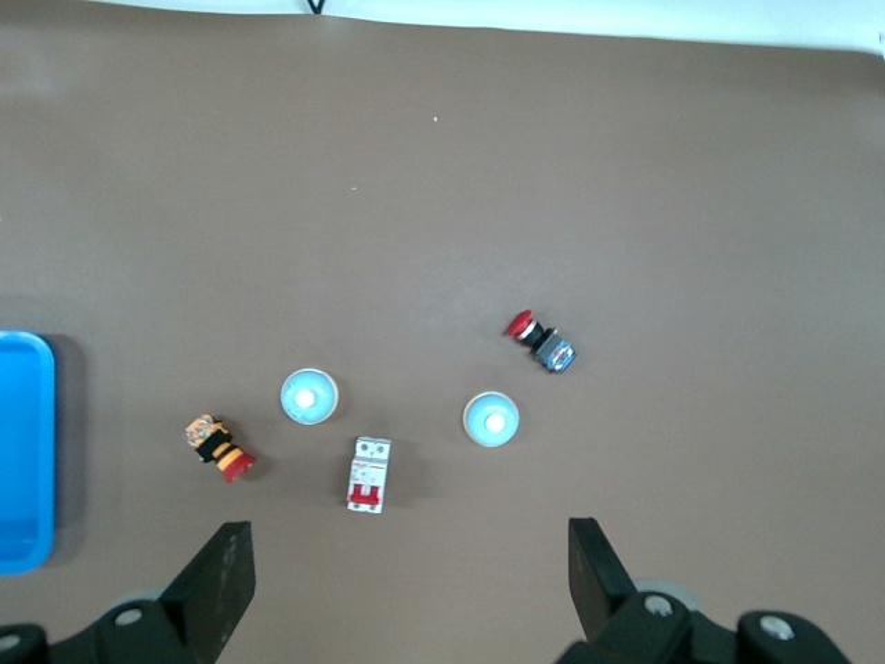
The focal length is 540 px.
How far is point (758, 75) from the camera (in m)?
0.656
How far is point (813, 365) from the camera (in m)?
0.655
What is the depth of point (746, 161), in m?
0.654
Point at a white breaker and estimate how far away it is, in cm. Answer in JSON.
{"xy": [374, 450], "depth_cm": 58.3}
